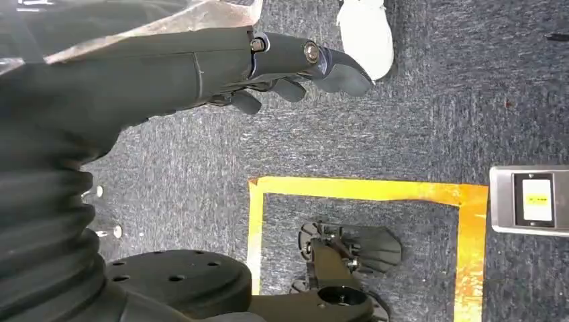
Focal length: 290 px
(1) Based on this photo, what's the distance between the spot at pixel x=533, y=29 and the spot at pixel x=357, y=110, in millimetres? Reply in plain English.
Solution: Between the spot at pixel x=533, y=29 and the spot at pixel x=357, y=110, the distance is 331 millimeters.
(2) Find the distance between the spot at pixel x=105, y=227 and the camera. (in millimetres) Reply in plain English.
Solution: The spot at pixel x=105, y=227 lies at roughly 1142 millimeters from the camera.
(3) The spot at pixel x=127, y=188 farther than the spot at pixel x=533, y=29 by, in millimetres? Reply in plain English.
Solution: The spot at pixel x=127, y=188 is more remote from the camera than the spot at pixel x=533, y=29 by 578 millimeters.
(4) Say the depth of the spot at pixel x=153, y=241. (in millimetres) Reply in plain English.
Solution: The camera's distance to the spot at pixel x=153, y=241 comes out to 988 millimeters.
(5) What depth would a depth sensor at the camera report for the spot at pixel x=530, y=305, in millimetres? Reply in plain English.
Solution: The spot at pixel x=530, y=305 sits 486 millimeters from the camera.
